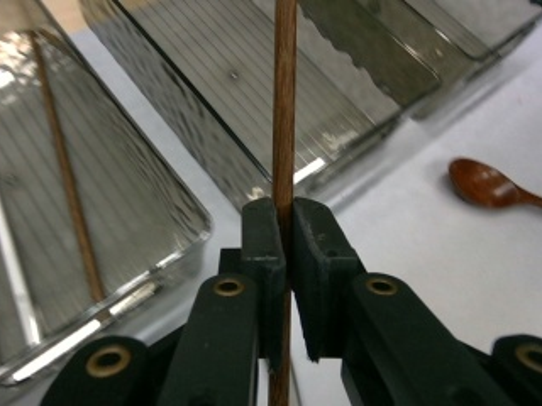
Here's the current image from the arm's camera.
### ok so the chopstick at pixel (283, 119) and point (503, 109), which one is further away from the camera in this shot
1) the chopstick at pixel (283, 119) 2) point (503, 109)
2)

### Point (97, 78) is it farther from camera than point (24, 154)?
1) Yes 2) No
2)

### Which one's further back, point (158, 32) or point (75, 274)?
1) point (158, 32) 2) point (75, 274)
1)

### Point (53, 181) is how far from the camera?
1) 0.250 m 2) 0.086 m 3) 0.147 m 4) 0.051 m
1)

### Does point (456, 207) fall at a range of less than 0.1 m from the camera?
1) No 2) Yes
1)

